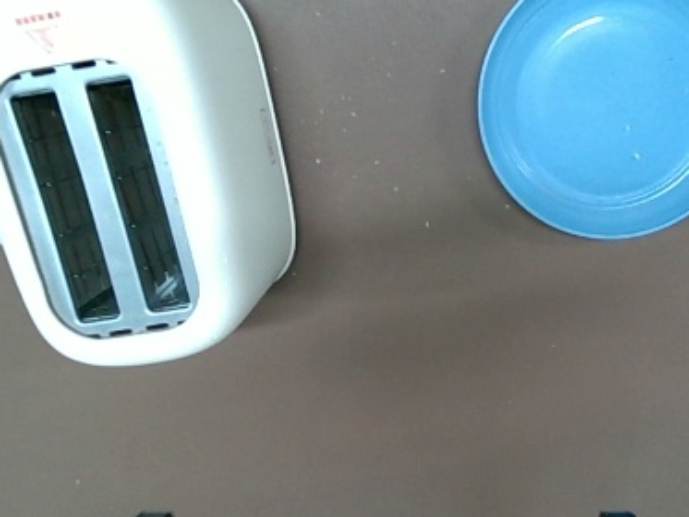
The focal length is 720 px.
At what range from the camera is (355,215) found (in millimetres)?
555

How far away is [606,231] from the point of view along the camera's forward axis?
51.5cm

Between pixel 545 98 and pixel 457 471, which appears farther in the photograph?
pixel 457 471

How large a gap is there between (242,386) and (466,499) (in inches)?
8.49

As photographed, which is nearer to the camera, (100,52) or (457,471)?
(100,52)

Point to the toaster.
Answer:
(115,157)

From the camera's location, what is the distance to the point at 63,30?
0.38m

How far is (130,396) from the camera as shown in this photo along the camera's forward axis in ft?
2.05

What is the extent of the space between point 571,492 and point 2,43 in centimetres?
52.9

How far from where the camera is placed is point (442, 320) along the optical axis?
1.873ft

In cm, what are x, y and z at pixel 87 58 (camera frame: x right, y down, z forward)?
(-13.0, -10.3, 38.4)

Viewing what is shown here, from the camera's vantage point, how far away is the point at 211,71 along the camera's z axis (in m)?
0.41

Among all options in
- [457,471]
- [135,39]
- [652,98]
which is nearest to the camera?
[135,39]

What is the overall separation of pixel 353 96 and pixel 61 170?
0.20 m

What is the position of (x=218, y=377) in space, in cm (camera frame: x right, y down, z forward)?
(-10.2, 9.9, 61.0)

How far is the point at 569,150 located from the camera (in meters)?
0.52

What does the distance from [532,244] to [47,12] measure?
356 mm

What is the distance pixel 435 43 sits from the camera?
51.2 cm
